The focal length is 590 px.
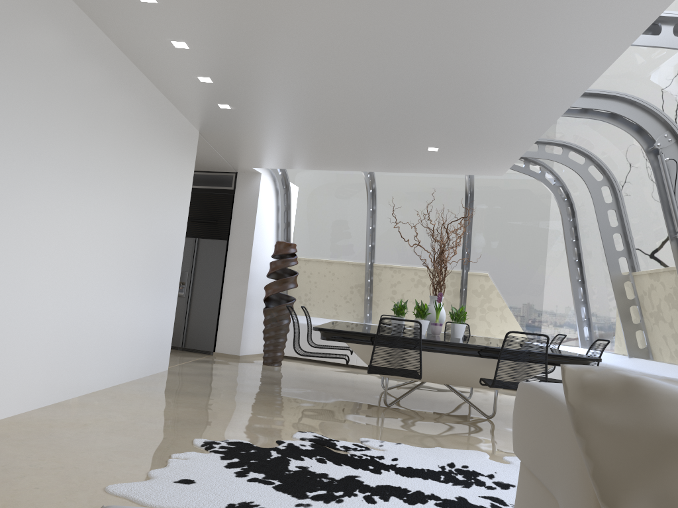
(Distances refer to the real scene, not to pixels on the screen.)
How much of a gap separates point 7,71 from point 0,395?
80.0 inches

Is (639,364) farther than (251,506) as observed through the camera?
Yes

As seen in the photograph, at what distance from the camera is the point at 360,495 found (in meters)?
3.01

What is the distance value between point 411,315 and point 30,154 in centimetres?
685

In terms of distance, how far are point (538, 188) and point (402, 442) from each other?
5.48 meters

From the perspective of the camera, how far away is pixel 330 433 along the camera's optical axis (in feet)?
14.6

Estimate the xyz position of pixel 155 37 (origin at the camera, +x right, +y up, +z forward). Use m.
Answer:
(-1.44, 1.70, 4.61)

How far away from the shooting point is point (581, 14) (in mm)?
3614

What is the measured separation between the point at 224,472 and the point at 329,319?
6768 mm

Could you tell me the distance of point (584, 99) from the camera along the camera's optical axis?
563cm

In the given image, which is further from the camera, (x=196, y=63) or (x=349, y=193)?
(x=349, y=193)

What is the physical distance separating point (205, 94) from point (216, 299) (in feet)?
13.5

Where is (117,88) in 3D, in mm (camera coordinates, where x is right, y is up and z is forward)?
(-1869, 1399, 4954)

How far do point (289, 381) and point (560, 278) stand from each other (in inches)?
178

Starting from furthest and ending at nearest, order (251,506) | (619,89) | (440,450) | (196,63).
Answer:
1. (619,89)
2. (196,63)
3. (440,450)
4. (251,506)

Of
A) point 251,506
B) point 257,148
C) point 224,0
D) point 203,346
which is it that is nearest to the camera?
point 251,506

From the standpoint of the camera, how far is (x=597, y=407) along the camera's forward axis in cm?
70

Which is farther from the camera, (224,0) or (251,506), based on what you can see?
(224,0)

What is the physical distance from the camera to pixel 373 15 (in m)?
3.90

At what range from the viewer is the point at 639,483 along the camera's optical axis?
63 centimetres

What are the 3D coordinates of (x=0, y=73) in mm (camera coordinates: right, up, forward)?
(-1996, 1069, 3467)

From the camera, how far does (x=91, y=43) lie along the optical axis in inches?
175

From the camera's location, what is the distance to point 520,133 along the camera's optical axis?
597 cm
